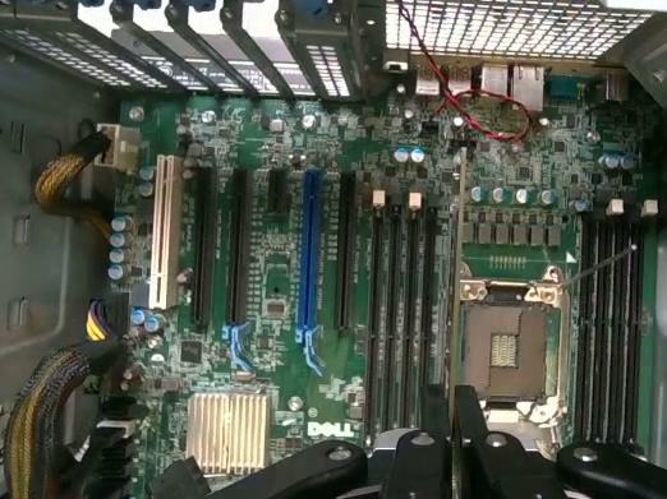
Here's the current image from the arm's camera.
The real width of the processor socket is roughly 4.9 centimeters.
